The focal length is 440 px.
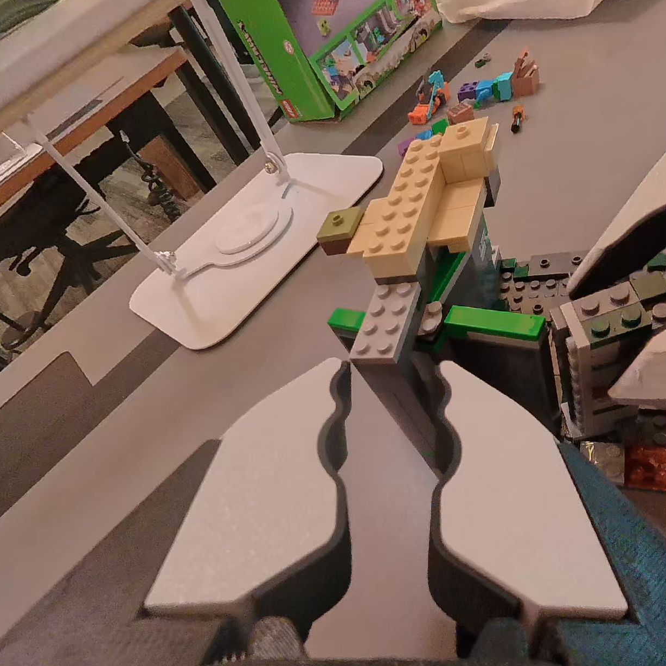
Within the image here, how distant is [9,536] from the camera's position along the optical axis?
302mm

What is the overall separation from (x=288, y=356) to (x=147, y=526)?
0.717 ft

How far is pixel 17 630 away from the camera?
8.33 inches

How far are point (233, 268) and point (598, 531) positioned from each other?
361mm

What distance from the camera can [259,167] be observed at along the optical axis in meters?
0.525

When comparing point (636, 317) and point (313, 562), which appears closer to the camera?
point (313, 562)

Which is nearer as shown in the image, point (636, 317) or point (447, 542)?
point (447, 542)

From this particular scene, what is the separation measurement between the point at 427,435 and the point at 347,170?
310 millimetres

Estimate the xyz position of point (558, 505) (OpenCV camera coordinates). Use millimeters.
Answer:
(41, 31, 70)

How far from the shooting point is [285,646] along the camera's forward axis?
0.052 m

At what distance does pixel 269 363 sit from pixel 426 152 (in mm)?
171

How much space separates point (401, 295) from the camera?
0.482 ft

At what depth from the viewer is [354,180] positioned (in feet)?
1.301

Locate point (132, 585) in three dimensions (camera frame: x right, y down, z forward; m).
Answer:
(-0.029, 0.037, 0.064)

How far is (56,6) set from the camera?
0.923ft

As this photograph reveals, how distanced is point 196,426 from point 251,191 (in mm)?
273

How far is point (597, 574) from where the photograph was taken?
5.7cm

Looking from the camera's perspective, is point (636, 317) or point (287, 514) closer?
point (287, 514)

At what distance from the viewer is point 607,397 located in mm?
131

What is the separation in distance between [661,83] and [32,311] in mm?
2977

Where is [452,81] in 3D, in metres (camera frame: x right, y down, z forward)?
(0.119, -0.235, 0.444)
